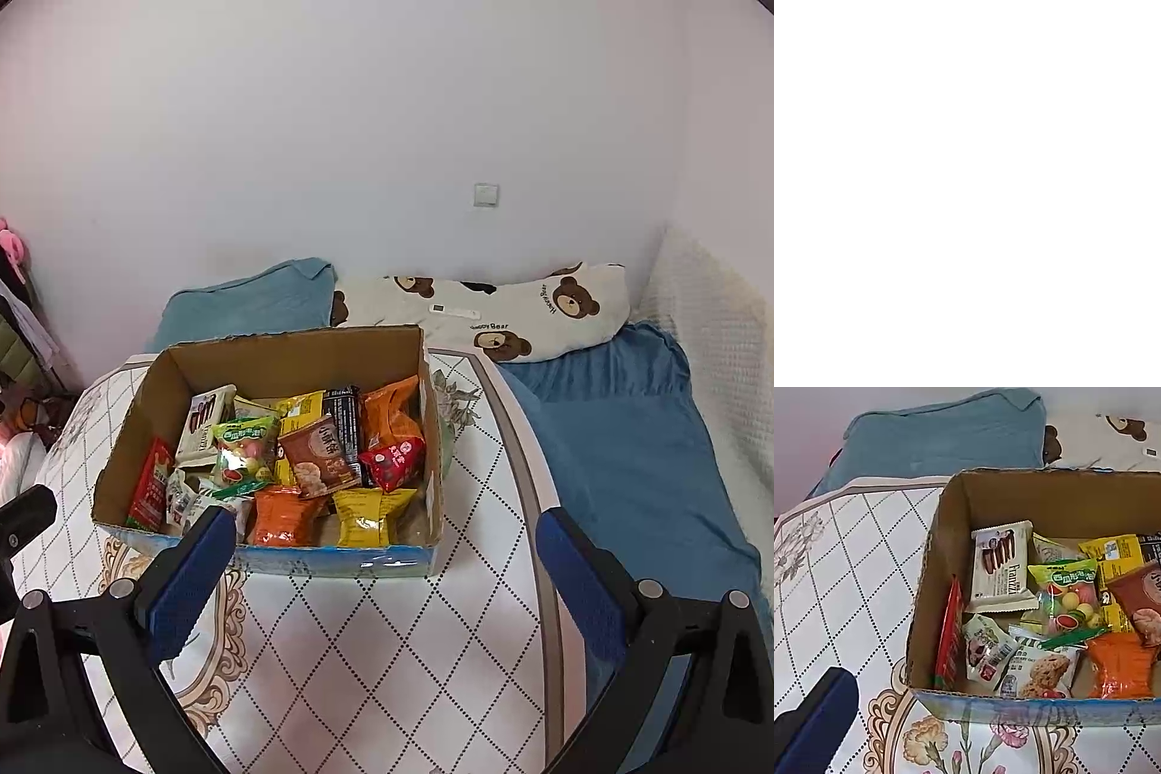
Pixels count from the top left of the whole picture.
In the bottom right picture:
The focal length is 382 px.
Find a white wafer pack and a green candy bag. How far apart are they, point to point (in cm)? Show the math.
White wafer pack: at (999, 564), depth ≈ 44.8 cm
Green candy bag: at (1064, 595), depth ≈ 40.9 cm
Difference in the image plane ≈ 7.8 cm
Depth difference = 44.8 − 40.9 = 3.9 cm
Straight-line distance = √(difference in the image plane² + depth difference²) = √(7.8² + 3.9²) = 8.7 cm
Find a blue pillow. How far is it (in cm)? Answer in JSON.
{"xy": [946, 435], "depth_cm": 121.8}
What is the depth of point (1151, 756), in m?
0.34
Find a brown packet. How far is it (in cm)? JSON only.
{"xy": [1152, 602], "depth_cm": 39.8}
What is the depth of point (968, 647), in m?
0.39
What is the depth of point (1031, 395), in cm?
124.4
